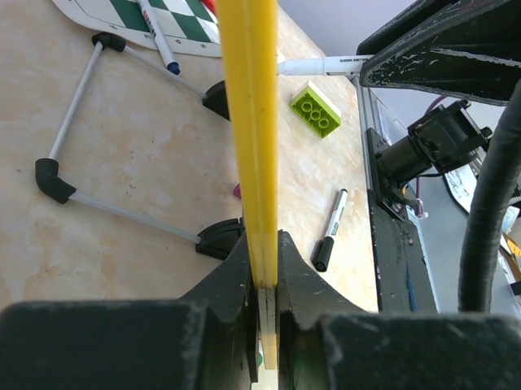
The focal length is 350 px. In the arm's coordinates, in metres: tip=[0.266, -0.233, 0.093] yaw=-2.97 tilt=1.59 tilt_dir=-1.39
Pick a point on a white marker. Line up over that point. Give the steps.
White marker: pixel (160, 46)
Where the gripper would land: (169, 307)
Offset right in the image ≈ -0.059 m
Offset up in the image ≈ 0.219 m
Image right, in the arm's axes = (cos(yaw), sin(yaw)) = (cos(-2.97), sin(-2.97)) = (-0.985, -0.171)
Image up, in the arm's axes = (-sin(yaw), cos(yaw)) = (0.171, -0.985)
Move = offset right × image right + offset up × image up = -0.059 × (-0.985, -0.171) + 0.219 × (0.171, -0.985) = (0.096, -0.206) m
New position = tip + move = (0.266, -0.233) + (0.096, -0.206) = (0.362, -0.439) m
Distance to move = √(0.096² + (-0.206)²) = 0.227 m
Lined up to begin with (within 0.02 m)? 0.227 ≥ 0.02, so no
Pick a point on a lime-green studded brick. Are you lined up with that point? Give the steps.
Lime-green studded brick: pixel (312, 106)
Where the gripper would land: (169, 307)
Offset right in the image ≈ 0.138 m
Offset up in the image ≈ 0.309 m
Image right, in the arm's axes = (cos(yaw), sin(yaw)) = (cos(-2.97), sin(-2.97)) = (-0.985, -0.171)
Image up, in the arm's axes = (-sin(yaw), cos(yaw)) = (0.171, -0.985)
Move = offset right × image right + offset up × image up = 0.138 × (-0.985, -0.171) + 0.309 × (0.171, -0.985) = (-0.083, -0.328) m
New position = tip + move = (0.266, -0.233) + (-0.083, -0.328) = (0.183, -0.561) m
Distance to move = √((-0.083)² + (-0.328)²) = 0.338 m
Lined up (within 0.02 m)? 0.338 ≥ 0.02, so no
